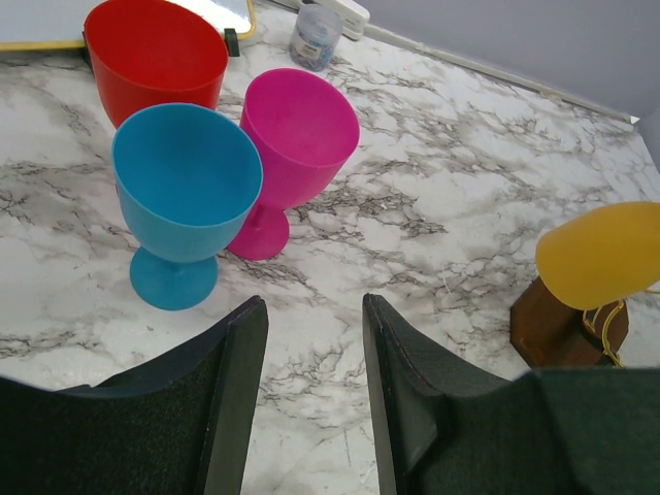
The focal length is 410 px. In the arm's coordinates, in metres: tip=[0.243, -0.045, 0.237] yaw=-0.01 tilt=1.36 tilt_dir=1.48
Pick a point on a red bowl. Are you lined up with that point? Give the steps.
Red bowl: at (157, 54)
Spot straight below the gripper: (225, 389)
Gap right in the picture ≈ -0.091 m
Gap up in the picture ≈ 0.204 m
Picture right, in the arm's axes = (cos(yaw), sin(yaw)) = (cos(-0.01), sin(-0.01)) = (1.000, -0.010)
Picture up, in the arm's axes = (-sin(yaw), cos(yaw)) = (0.010, 1.000)
Move = gap right × picture right + gap up × picture up = -0.091 × (1.000, -0.010) + 0.204 × (0.010, 1.000) = (-0.089, 0.205) m
New position = tip + move = (0.243, -0.045) + (-0.089, 0.205) = (0.154, 0.160) m
Length of the move = √((-0.089)² + 0.205²) = 0.223 m
Lined up (within 0.02 m)? 0.223 ≥ 0.02, so no
